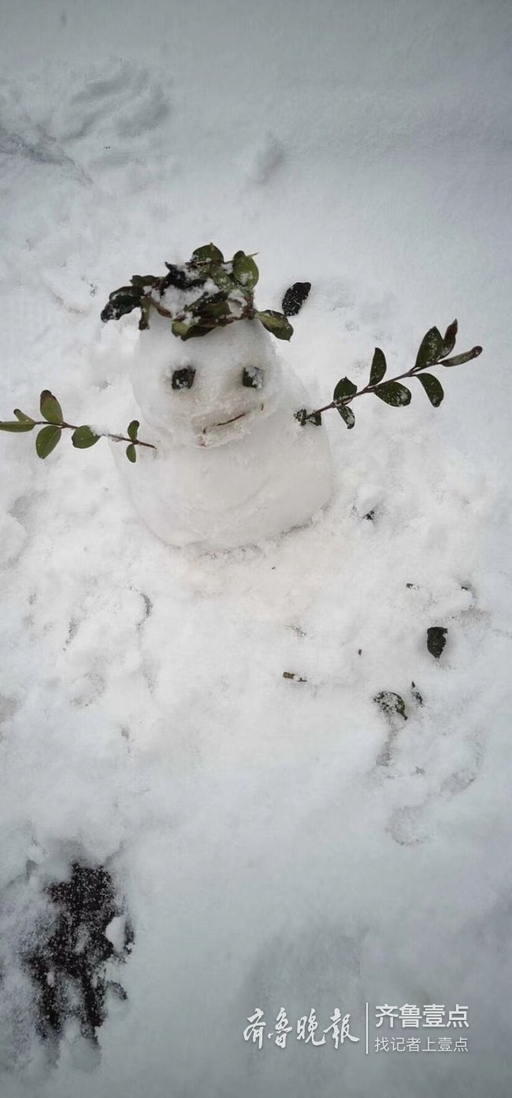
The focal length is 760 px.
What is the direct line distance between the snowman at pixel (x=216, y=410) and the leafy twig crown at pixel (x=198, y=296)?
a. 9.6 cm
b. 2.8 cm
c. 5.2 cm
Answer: a.
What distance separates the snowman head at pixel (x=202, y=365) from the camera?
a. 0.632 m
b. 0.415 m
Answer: a.
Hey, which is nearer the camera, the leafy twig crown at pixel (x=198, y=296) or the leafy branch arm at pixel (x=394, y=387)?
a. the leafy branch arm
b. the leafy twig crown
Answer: b.
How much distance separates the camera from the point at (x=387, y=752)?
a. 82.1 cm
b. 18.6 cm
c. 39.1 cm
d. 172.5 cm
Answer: a.
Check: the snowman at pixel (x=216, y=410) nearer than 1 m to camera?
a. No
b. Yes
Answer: b.
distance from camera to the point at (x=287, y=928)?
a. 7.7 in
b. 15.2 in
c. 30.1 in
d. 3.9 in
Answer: c.
